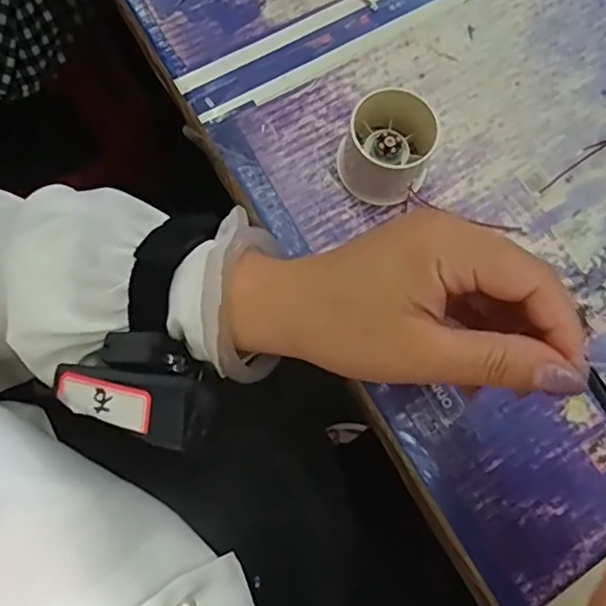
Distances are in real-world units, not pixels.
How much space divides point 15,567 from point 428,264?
18.1 cm

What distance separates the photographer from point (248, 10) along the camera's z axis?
15.49 inches

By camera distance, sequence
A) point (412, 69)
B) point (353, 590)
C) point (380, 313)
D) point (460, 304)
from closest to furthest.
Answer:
point (380, 313), point (460, 304), point (353, 590), point (412, 69)

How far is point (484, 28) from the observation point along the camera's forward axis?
1.293 ft

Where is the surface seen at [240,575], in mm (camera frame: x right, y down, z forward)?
(-27, 120, 274)

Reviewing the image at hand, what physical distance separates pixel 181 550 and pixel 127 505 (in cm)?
3.1

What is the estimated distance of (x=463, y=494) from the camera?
0.328 meters

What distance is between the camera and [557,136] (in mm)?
378

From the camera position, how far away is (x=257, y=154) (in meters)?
0.371

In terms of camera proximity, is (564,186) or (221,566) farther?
(564,186)

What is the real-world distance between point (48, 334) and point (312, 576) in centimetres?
20.1

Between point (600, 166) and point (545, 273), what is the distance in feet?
0.684

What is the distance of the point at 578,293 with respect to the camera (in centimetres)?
35.3

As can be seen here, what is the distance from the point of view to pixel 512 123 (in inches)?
14.93

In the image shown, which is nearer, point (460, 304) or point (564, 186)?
point (460, 304)

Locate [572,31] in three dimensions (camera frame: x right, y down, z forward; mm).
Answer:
(190, -191, 393)

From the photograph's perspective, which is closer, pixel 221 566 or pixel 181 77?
pixel 221 566

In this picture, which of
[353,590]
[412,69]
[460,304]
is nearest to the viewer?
[460,304]

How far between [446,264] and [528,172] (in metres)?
0.197

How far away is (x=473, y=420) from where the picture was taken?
1.106ft

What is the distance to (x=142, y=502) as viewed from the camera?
273 millimetres

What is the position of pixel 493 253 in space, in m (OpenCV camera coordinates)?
(0.070, -0.018, 0.214)

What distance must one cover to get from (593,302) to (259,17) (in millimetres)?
288
